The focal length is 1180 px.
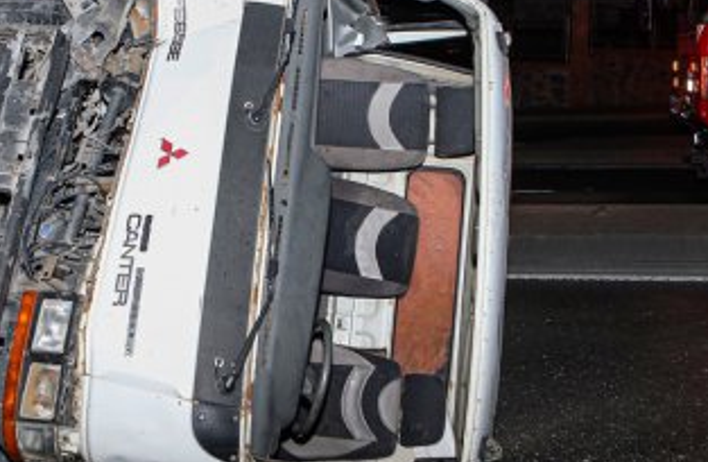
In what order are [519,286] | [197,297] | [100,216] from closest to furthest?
[197,297] < [100,216] < [519,286]

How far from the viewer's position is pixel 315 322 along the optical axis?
3.99 m

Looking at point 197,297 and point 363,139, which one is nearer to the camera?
point 197,297

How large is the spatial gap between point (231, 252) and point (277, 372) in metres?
0.40

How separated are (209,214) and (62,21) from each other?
143 centimetres

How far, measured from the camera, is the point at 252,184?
347 cm

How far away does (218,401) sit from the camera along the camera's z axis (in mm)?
3286

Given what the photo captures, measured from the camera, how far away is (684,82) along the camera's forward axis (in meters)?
11.7

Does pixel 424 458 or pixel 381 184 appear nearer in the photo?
pixel 424 458

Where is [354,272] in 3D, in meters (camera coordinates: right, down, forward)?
(0.00, 0.15, 4.38)

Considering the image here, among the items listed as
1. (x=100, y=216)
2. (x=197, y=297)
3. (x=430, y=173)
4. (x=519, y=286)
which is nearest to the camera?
(x=197, y=297)

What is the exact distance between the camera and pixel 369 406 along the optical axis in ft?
14.1

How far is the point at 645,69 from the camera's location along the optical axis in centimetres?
2967

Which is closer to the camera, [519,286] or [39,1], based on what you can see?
[39,1]

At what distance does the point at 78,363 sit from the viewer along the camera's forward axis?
3361mm

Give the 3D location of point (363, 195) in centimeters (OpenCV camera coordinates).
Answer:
(3, -13, 443)

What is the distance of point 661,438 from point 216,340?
7.71 ft

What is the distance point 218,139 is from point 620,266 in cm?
515

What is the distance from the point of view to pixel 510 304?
722 cm

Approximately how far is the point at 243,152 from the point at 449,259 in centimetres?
171

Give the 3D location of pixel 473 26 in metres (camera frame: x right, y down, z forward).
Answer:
(0.41, -0.71, 4.12)

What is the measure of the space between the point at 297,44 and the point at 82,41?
2.48ft

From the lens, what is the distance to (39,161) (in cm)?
377
